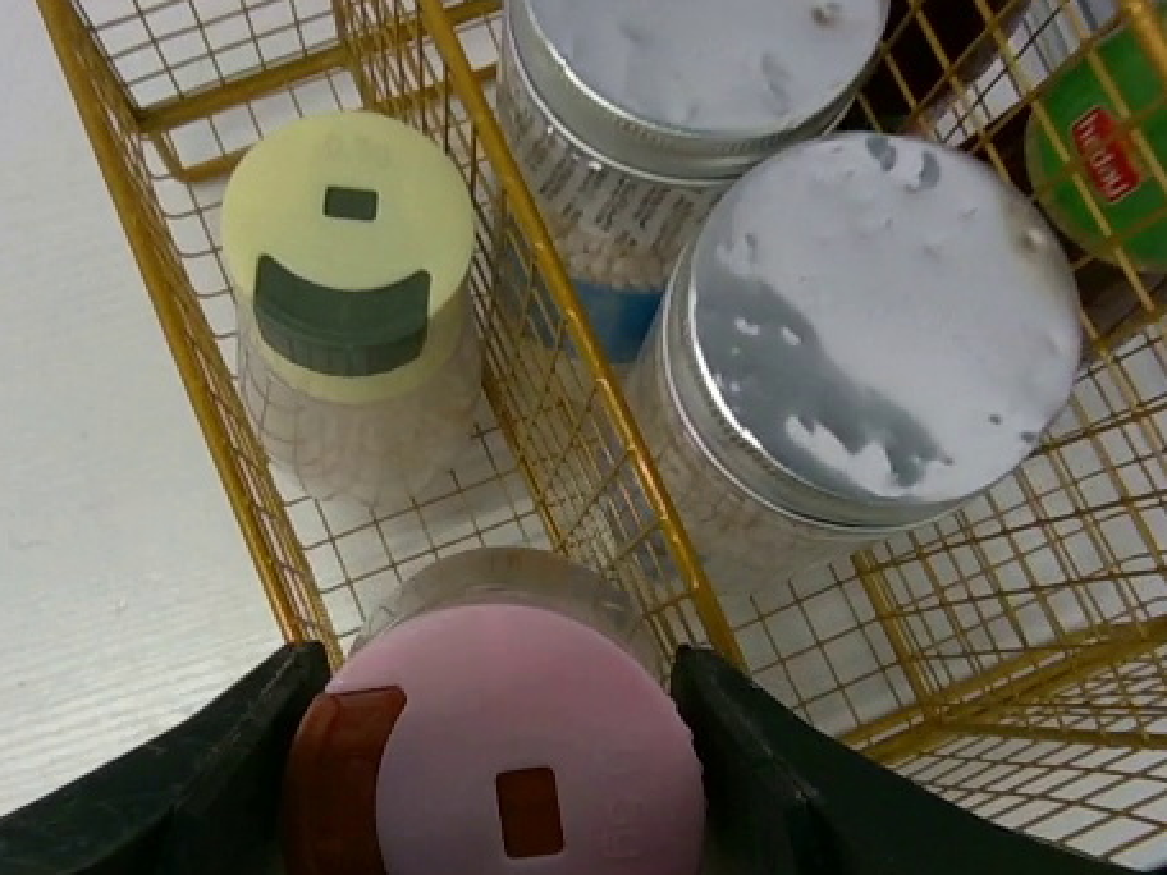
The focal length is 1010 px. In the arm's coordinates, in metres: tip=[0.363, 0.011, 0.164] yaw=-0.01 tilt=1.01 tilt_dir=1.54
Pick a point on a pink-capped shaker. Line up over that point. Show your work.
Pink-capped shaker: pixel (502, 817)
Spot straight below the gripper: (498, 666)
Gap right in the image ≈ -0.001 m
Gap up in the image ≈ -0.017 m
Image right, in the arm's axes = (cos(yaw), sin(yaw)) = (cos(-0.01), sin(-0.01)) = (1.000, -0.010)
Image up, in the arm's axes = (-sin(yaw), cos(yaw)) = (0.010, 1.000)
Move = gap right · image right + gap up · image up = -0.001 · (1.000, -0.010) + (-0.017) · (0.010, 1.000) = (-0.001, -0.017) m
New position = tip + move = (0.363, 0.011) + (-0.001, -0.017) = (0.362, -0.006) m
Length of the move = √((-0.001)² + (-0.017)²) = 0.017 m
Already lined up (within 0.02 m)? 0.017 < 0.02, so yes
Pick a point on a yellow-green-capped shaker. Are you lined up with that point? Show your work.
Yellow-green-capped shaker: pixel (349, 257)
Spot straight below the gripper: (498, 666)
Gap right in the image ≈ -0.027 m
Gap up in the image ≈ 0.073 m
Image right, in the arm's axes = (cos(yaw), sin(yaw)) = (cos(-0.01), sin(-0.01)) = (1.000, -0.010)
Image up, in the arm's axes = (-sin(yaw), cos(yaw)) = (0.010, 1.000)
Move = gap right · image right + gap up · image up = -0.027 · (1.000, -0.010) + 0.073 · (0.010, 1.000) = (-0.026, 0.073) m
New position = tip + move = (0.363, 0.011) + (-0.026, 0.073) = (0.337, 0.084) m
Length of the move = √((-0.026)² + 0.073²) = 0.077 m
Lined up (within 0.02 m)? 0.077 ≥ 0.02, so no
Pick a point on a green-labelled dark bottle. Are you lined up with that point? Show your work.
Green-labelled dark bottle: pixel (1147, 131)
Spot straight below the gripper: (498, 666)
Gap right in the image ≈ 0.092 m
Gap up in the image ≈ 0.074 m
Image right, in the arm's axes = (cos(yaw), sin(yaw)) = (cos(-0.01), sin(-0.01)) = (1.000, -0.010)
Image up, in the arm's axes = (-sin(yaw), cos(yaw)) = (0.010, 1.000)
Move = gap right · image right + gap up · image up = 0.092 · (1.000, -0.010) + 0.074 · (0.010, 1.000) = (0.093, 0.073) m
New position = tip + move = (0.363, 0.011) + (0.093, 0.073) = (0.456, 0.084) m
Length of the move = √(0.093² + 0.073²) = 0.118 m
Lined up (within 0.02 m)? 0.118 ≥ 0.02, so no
